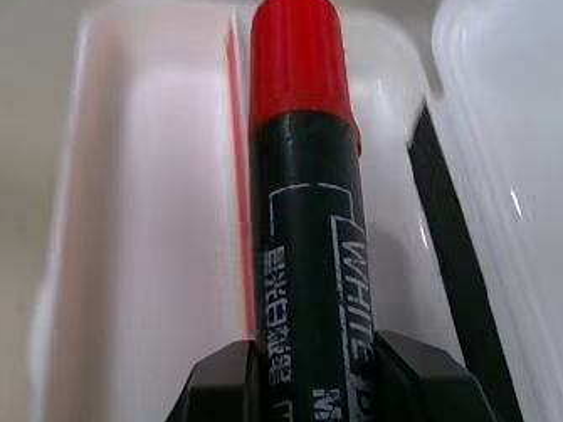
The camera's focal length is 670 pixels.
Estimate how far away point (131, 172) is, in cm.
14.8
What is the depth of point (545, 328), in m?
0.128
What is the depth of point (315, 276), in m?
0.093
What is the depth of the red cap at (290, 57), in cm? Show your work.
Actual size ≈ 1.7 cm
Edges: (251, 60), (344, 54)
Size in pixels = √((344 − 251)² + (60 − 54)²) = 93 px
Distance from the camera = focal length × actual size ÷ size in pixels = 670 × 1.7 ÷ 93 = 12.2 cm
